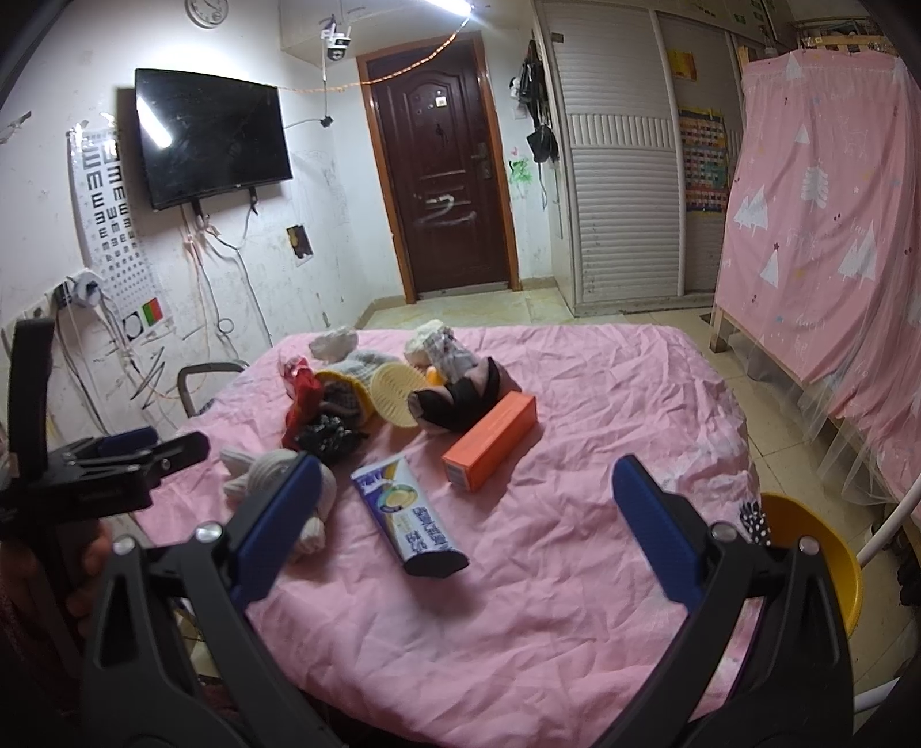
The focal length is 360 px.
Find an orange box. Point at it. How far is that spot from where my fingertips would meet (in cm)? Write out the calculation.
Where the fingertips would meet: pixel (469, 460), depth ≈ 12.9 cm
Orange box: pixel (478, 453), depth ≈ 22.5 cm
Ahead = object depth − fingertip depth = 22.5 − 12.9 = 9.6 cm
Right of the fingertips ≈ 0.6 cm
Down from the fingertips ≈ 2.2 cm
Total distance = √(ahead² + right² + down²) = √(9.6² + 0.6² + 2.2²) = 9.9 cm
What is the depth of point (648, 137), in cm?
150.1
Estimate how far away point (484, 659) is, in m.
0.13
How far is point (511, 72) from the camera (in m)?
1.81
